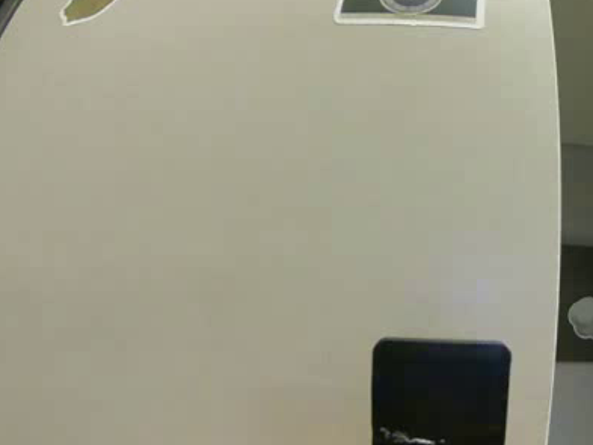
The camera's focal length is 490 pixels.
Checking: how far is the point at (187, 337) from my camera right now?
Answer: approx. 5.9 inches
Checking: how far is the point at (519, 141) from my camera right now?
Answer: approx. 5.3 inches
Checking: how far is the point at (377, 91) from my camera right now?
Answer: approx. 5.9 inches
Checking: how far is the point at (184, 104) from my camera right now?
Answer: approx. 6.5 inches
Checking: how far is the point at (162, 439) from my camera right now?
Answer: approx. 5.8 inches
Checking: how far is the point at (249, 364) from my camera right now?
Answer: approx. 5.6 inches
